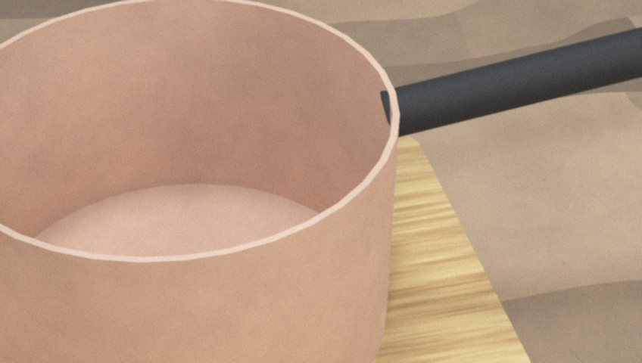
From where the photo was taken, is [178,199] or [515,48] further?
[515,48]

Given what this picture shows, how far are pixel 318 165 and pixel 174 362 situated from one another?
0.179 metres

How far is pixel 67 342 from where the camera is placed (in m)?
0.574

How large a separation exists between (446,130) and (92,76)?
21.0cm

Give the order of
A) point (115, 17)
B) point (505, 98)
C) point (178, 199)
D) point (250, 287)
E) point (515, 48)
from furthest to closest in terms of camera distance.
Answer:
point (515, 48) > point (178, 199) > point (115, 17) > point (505, 98) > point (250, 287)

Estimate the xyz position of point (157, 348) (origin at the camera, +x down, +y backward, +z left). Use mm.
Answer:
(66, -567, 65)

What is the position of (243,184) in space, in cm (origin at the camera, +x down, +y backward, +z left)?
(0.2, -75.5, 4.1)

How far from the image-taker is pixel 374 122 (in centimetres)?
66.0

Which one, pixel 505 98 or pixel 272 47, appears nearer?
pixel 505 98

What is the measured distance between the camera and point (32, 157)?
702 millimetres

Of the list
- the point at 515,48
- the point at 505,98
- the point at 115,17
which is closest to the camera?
the point at 505,98

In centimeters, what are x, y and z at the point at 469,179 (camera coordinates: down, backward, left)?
(-0.1, -76.8, -8.0)

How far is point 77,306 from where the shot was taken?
22.00 inches

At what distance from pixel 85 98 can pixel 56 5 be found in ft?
0.742

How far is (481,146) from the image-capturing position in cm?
79.3

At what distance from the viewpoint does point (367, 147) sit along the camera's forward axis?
675 millimetres

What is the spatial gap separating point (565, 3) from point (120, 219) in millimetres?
345

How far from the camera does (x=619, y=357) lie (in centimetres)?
66.0

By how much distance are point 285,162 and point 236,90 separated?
4.6 centimetres

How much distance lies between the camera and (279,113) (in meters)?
0.719

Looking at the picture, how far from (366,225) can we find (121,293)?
0.107 m

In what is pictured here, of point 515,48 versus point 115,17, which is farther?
point 515,48

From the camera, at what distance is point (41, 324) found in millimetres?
575
